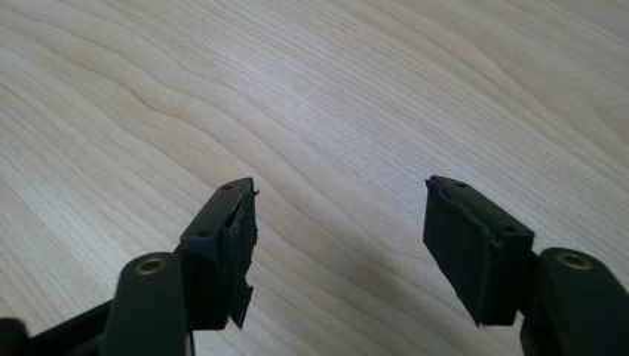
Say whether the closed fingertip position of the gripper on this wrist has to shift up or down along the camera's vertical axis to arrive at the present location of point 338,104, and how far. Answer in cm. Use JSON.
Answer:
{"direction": "up", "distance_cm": 4.2}

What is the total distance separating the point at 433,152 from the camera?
5.82 inches

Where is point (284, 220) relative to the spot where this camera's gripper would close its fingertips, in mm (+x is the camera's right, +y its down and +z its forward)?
(-22, 12, 28)

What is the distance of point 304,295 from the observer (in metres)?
0.130

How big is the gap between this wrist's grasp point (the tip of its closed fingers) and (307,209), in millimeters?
32

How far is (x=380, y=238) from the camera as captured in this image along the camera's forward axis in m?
0.136

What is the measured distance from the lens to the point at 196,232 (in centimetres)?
6.8

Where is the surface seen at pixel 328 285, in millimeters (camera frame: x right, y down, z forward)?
(6, 44, 131)

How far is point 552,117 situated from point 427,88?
5.9 centimetres

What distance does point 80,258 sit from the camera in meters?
0.138

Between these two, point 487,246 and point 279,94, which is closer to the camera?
point 487,246

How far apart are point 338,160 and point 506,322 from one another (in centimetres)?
9.2

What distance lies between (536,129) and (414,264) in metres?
0.087

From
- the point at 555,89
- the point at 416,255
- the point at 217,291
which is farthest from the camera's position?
the point at 555,89

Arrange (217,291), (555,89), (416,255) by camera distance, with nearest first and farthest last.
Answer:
(217,291) < (416,255) < (555,89)

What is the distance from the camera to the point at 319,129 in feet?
0.504

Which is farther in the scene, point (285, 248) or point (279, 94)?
point (279, 94)

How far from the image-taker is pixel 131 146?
155mm

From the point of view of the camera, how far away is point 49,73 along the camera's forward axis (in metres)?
0.171

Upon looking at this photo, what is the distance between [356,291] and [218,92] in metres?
0.115

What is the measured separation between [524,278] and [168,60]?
18.0 cm

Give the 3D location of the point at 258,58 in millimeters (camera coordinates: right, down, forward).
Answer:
(-29, -62, 168)

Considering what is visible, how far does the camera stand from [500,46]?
0.542ft

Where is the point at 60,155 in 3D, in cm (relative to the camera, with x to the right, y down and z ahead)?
(-12.3, -1.1, 15.5)

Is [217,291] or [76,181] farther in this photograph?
[76,181]

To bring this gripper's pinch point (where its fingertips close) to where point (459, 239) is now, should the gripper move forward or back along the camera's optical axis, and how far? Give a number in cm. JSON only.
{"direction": "back", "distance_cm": 3.2}

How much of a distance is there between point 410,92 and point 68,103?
17.3 centimetres
